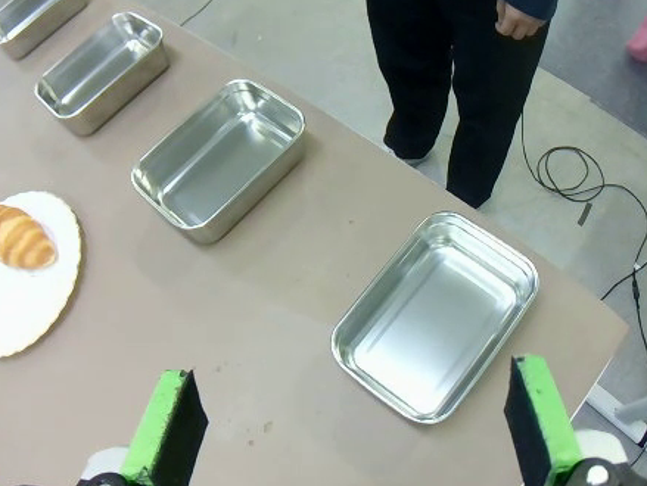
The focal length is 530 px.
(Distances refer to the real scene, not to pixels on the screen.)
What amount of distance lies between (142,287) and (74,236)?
0.384 feet

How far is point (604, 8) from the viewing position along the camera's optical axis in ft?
6.229

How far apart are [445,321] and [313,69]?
1.540 metres

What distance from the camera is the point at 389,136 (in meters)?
1.556

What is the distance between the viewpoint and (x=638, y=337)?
51.90 inches

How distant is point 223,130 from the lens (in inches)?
25.08

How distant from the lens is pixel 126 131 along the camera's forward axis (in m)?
0.674

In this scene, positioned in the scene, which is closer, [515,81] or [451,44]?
[515,81]

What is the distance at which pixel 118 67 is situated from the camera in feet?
2.383

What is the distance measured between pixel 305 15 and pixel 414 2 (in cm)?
115.0

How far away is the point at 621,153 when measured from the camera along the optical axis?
1.584 meters

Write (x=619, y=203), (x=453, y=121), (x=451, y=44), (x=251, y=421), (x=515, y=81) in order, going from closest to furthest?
(x=251, y=421), (x=515, y=81), (x=451, y=44), (x=619, y=203), (x=453, y=121)

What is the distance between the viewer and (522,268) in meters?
0.466

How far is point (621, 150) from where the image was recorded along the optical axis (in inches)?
62.59

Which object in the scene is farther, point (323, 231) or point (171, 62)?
point (171, 62)

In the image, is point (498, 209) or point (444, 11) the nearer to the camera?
point (444, 11)

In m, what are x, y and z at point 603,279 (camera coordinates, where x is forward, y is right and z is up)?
(1.413, 0.819, -0.101)

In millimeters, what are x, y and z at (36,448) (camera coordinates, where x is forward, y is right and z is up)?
(502, -321, -224)

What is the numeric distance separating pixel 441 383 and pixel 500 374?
2.31 inches

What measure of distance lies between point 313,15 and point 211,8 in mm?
459

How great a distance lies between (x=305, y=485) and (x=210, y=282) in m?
0.234

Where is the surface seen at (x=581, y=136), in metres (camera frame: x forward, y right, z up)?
(1.635, 0.868, 0.368)

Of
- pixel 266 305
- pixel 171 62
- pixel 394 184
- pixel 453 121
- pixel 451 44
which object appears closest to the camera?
pixel 266 305
